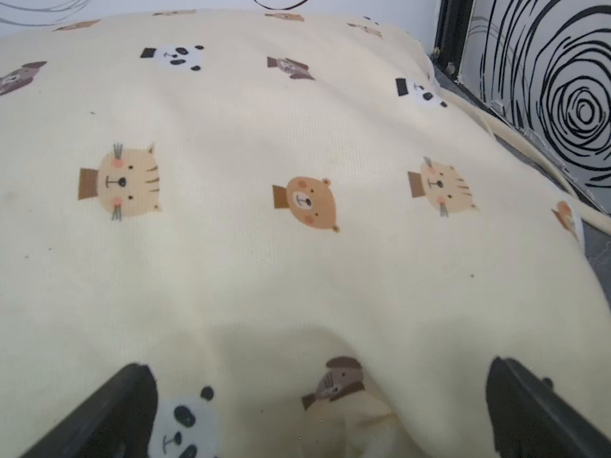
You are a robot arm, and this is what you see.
**Question:** What lateral offset separates the fabric at x=215, y=197 from the gripper's fingertips in centimeters?
**Answer:** 4.7 centimeters left

**Question:** How far is the fabric at x=215, y=197 displaced vertically from the end effector's aim, in the end effector frame in centimeters?
**Answer:** 1.3 centimeters up

**Question:** Does the TCP fall short of the fabric at x=215, y=197 after 20 centimeters along its heading? Write 1 for yes and 0 for no.
**Answer:** 0

